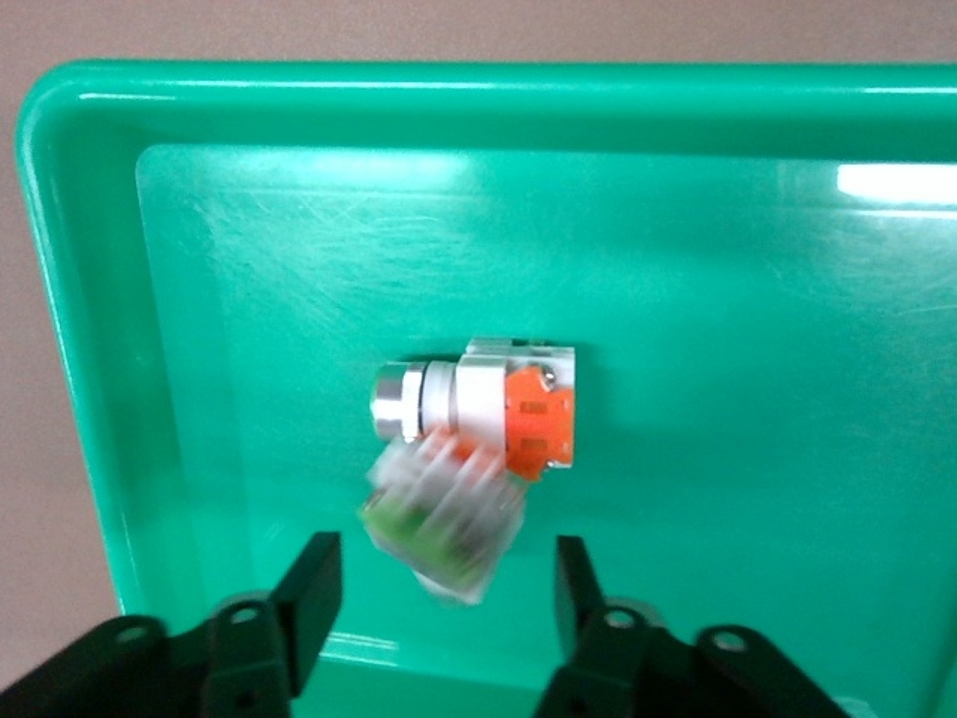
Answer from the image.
Along the gripper's own axes, the green tray located at (260, 232) is offset from the fingertips by 6.4 cm left, 10.4 cm up and 3.7 cm forward.
